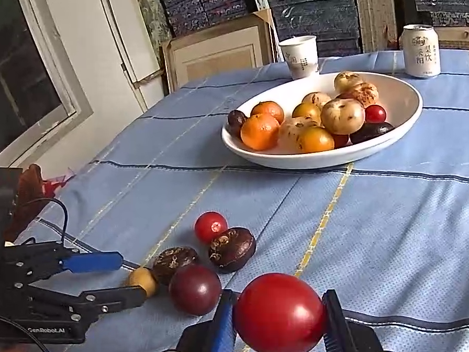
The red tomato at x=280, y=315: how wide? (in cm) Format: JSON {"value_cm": 3.3}
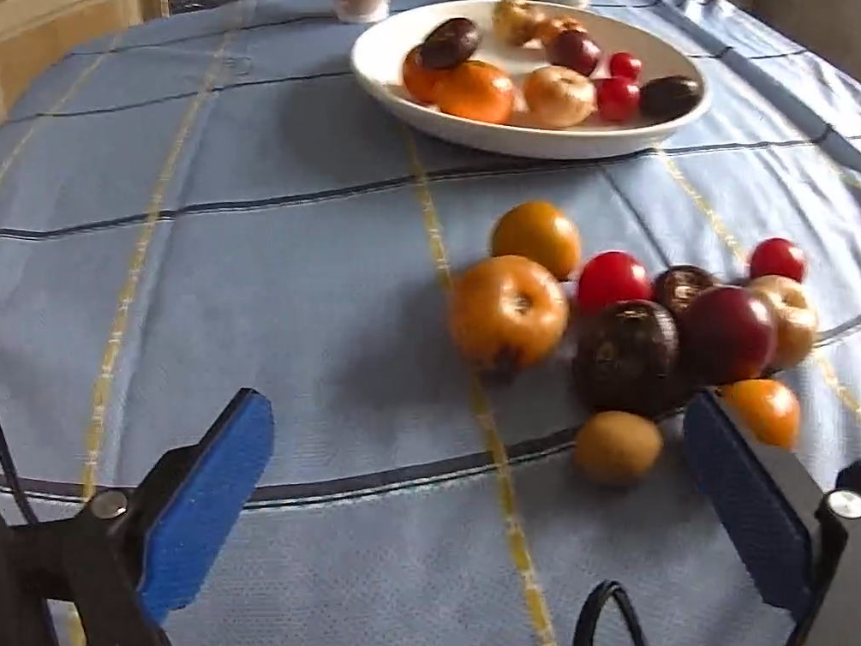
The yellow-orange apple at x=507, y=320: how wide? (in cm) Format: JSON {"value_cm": 4.4}
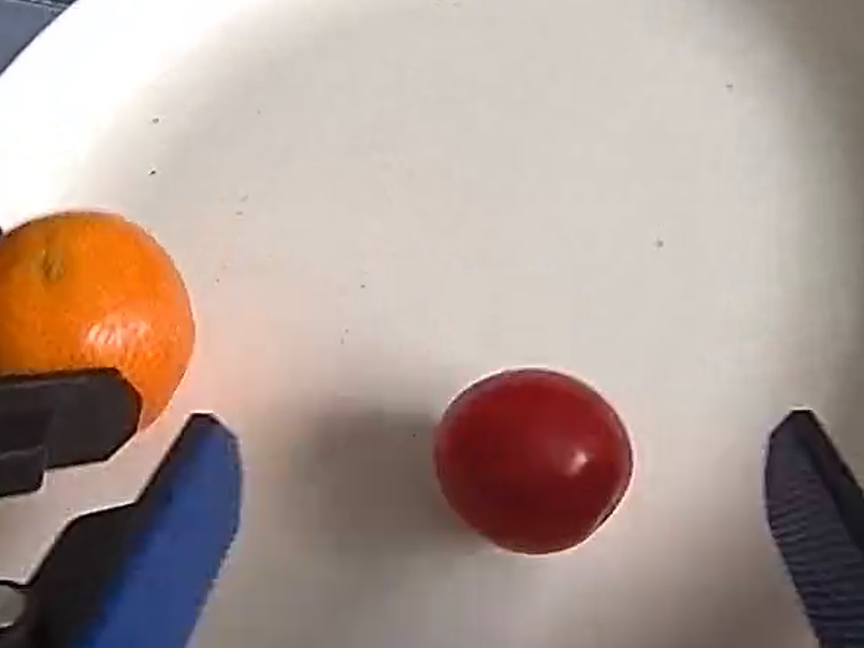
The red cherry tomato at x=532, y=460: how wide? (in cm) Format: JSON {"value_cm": 3.1}
